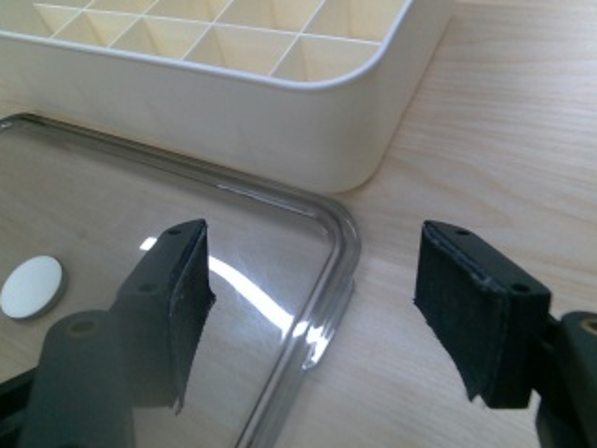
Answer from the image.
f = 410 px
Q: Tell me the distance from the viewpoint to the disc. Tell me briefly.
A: That's 20.3 centimetres.
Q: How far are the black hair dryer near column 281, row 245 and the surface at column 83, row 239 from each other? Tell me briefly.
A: I can't see the black hair dryer here.
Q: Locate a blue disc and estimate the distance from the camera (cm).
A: I don't see any blue disc in this image.
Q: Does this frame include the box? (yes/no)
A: yes
